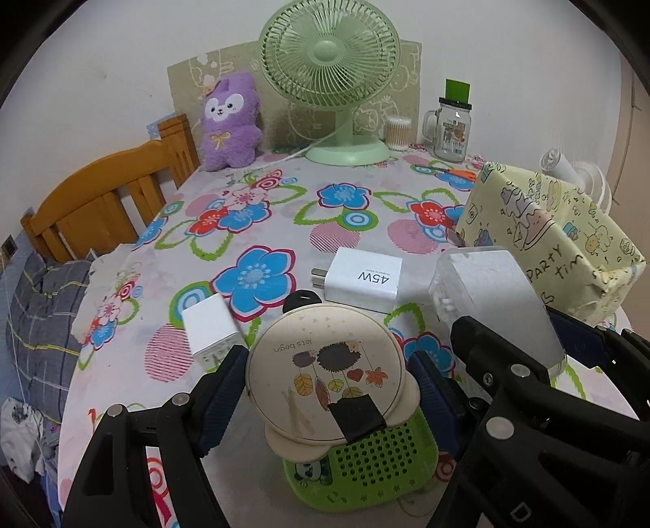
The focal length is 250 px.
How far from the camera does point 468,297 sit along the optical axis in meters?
0.10

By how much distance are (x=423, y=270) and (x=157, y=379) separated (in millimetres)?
255

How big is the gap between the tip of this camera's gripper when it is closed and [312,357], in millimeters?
21

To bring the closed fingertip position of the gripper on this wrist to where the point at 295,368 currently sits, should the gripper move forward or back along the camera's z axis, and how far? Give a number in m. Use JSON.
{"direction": "back", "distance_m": 0.024}

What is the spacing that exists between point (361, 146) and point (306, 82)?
0.18m

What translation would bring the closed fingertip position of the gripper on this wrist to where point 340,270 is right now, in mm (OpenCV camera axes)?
(10, -45, 63)

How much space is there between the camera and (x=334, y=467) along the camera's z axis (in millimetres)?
113

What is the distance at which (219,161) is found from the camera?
1.433ft

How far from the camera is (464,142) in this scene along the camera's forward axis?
15.81 inches

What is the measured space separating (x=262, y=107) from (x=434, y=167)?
1.310 ft

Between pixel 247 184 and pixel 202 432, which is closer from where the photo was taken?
pixel 202 432

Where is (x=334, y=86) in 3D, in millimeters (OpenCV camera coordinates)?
(11, -292, 286)

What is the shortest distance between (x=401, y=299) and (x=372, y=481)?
14.3 centimetres

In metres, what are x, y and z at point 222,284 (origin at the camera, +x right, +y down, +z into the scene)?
(-0.101, 0.000, 0.225)

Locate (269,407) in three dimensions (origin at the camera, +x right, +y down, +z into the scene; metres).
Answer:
(-0.024, 0.052, 0.094)

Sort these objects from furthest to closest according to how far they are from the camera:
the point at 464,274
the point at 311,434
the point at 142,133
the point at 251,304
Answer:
the point at 142,133
the point at 251,304
the point at 464,274
the point at 311,434

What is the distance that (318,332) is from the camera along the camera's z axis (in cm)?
12.0

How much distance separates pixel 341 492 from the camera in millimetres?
102

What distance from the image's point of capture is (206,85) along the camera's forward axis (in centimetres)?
38.4

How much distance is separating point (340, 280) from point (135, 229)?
2.543 feet

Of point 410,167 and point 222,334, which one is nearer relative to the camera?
point 222,334

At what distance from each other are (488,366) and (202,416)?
0.319 feet

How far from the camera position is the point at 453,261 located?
4.50 inches

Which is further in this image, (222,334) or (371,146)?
(371,146)

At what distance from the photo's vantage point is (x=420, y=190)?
339 millimetres

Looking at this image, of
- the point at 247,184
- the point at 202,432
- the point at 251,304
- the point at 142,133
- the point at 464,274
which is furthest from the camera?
the point at 142,133

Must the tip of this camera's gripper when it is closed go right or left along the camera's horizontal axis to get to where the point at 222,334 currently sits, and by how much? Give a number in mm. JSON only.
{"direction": "left", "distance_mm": 73}
